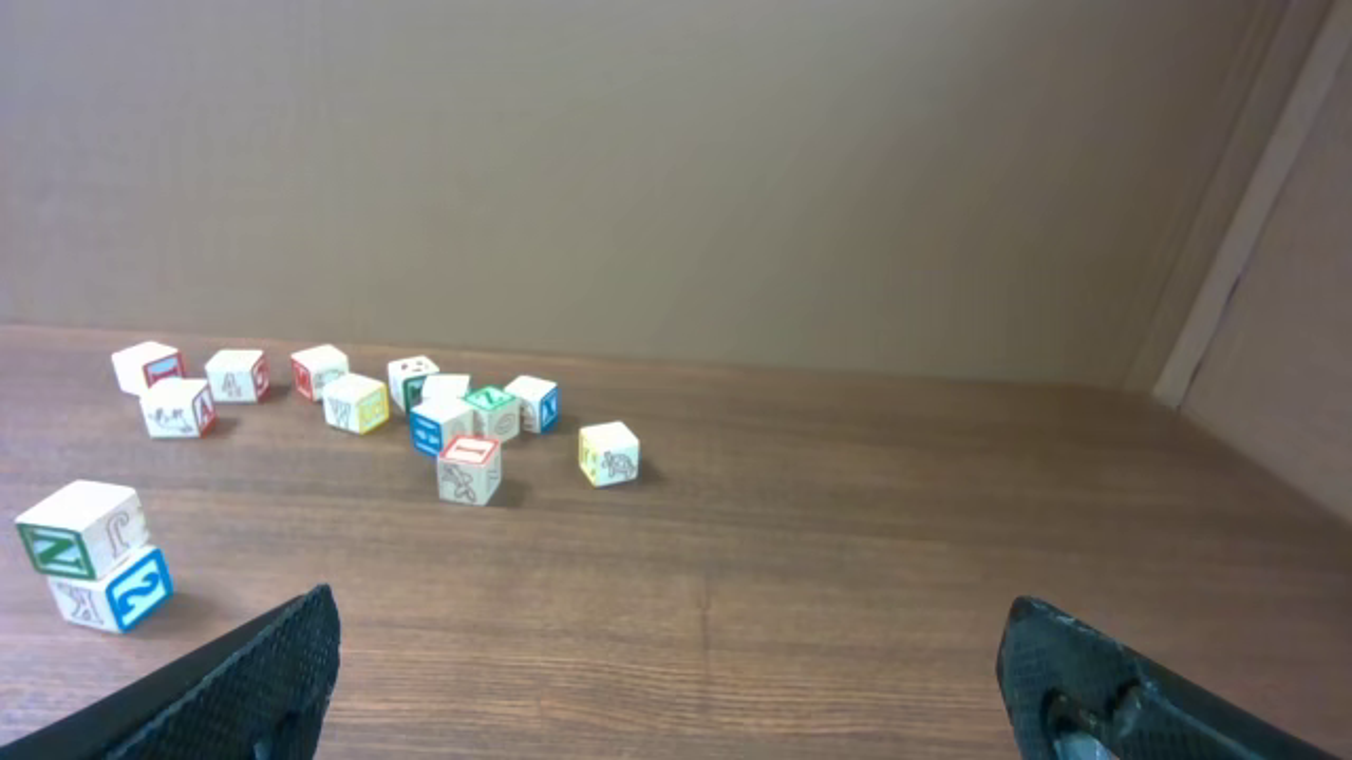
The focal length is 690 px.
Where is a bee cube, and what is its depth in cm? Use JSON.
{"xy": [353, 393], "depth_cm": 46.9}
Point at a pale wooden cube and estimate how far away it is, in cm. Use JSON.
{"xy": [81, 528], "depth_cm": 28.1}
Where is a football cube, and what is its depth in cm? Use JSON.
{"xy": [176, 402], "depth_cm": 44.3}
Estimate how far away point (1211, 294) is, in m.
0.626
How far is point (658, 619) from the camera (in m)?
0.344
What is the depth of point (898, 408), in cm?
59.2
